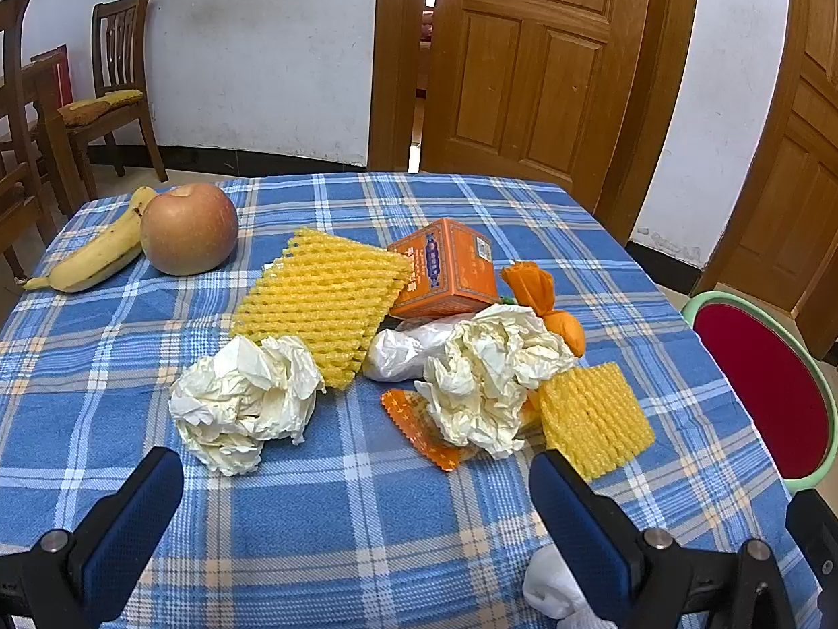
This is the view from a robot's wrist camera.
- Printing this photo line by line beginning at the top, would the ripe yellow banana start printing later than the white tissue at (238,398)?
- no
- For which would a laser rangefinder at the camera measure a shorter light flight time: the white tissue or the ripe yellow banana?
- the white tissue
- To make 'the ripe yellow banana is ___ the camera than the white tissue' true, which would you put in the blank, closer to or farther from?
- farther from
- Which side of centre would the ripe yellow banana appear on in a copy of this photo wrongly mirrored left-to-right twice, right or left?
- left
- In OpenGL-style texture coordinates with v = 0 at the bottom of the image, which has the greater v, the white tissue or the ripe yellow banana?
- the ripe yellow banana
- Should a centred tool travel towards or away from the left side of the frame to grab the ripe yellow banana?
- towards
